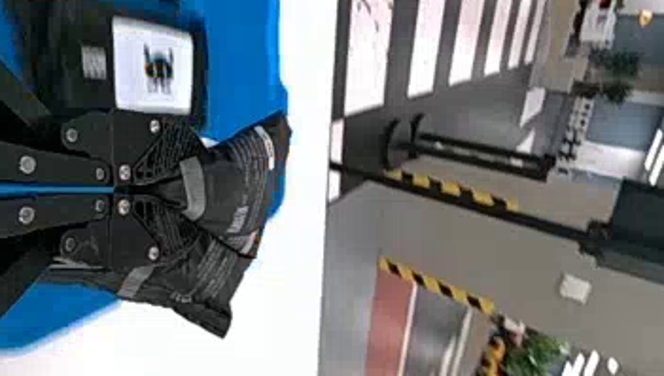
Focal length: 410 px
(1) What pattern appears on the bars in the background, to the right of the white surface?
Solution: Parts of the bars bear yellow and black diagonal stripes.
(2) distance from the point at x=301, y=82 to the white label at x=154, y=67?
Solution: approx. 0.21m
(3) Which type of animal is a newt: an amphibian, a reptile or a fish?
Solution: An amphibian
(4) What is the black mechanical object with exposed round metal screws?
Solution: It is the gripper of the robot or hand-held device.
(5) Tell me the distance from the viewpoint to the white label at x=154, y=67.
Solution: approx. 0.29m
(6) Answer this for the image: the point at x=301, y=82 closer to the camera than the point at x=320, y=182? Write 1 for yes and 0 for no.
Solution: 1
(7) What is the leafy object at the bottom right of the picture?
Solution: It is a green plant.
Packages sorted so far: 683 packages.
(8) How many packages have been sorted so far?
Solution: A total of 683 packages have been sorted so far.
